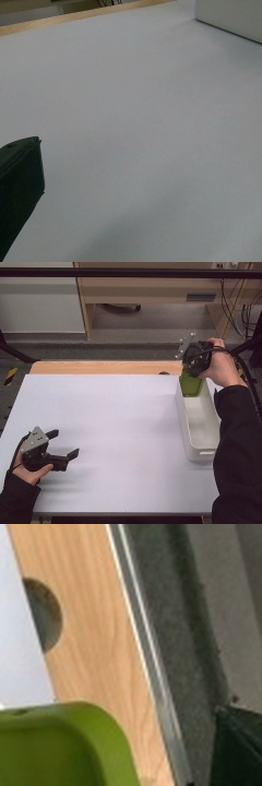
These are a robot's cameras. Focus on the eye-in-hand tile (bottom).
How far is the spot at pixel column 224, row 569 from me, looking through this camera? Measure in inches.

59.5 in

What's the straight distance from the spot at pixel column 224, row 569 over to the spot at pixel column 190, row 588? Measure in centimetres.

15.5 cm

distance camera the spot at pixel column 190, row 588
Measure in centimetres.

140.8 cm

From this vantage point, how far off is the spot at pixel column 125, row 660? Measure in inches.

15.3 in

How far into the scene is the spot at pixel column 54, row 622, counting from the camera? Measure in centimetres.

34.8 cm

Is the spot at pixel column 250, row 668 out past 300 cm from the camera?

no

